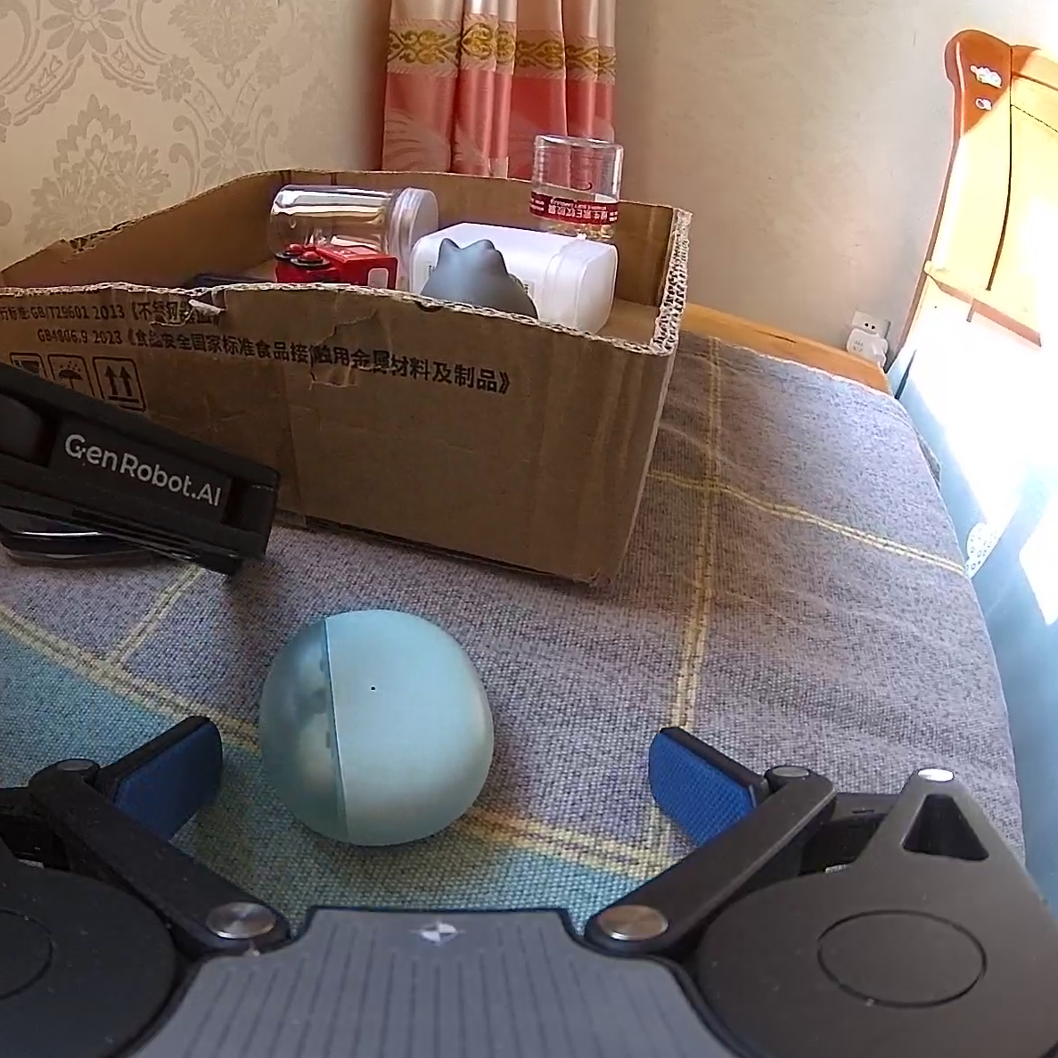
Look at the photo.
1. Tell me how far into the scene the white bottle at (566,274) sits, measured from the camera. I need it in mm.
About 253 millimetres.
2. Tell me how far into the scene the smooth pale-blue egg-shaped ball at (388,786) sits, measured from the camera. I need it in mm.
About 123 millimetres.
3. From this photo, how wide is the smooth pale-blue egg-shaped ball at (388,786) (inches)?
About 1.9 inches.
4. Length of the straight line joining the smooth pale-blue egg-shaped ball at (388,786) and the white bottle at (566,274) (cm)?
About 22.0 centimetres.
